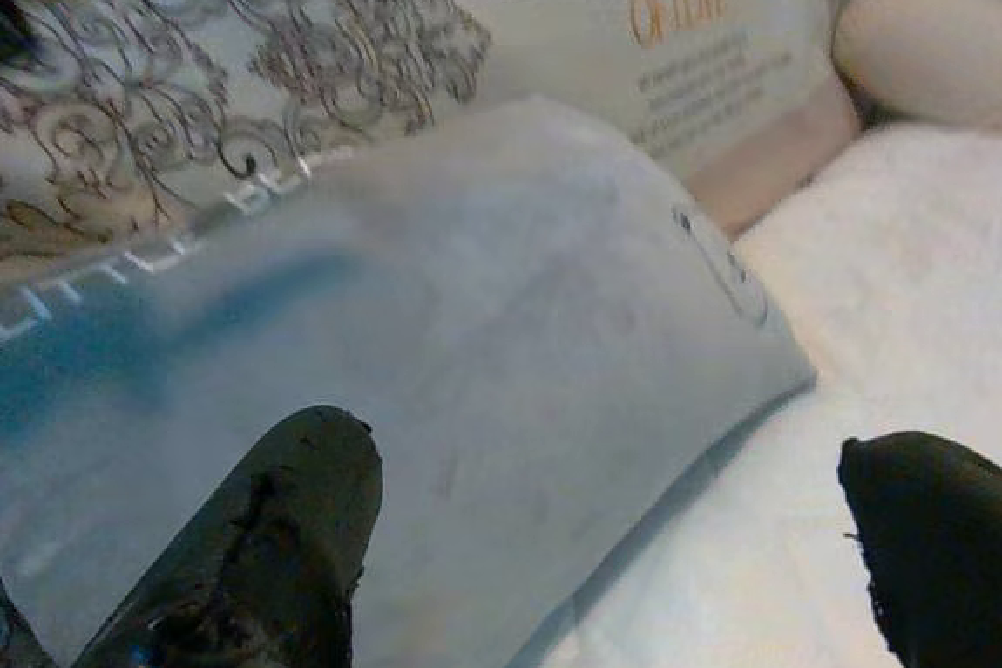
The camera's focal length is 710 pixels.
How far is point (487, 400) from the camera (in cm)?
30.8
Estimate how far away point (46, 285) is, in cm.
25.5
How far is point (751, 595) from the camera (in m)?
0.352
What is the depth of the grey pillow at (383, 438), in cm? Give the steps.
True size ~ 22.7 cm
Opposite edges: (180, 235), (553, 607)
Apparent size = sqrt((553 - 180)**2 + (607 - 235)**2) = 527 px
Depth = focal length * true size / apparent size = 710 * 22.7 / 527 = 30.6 cm
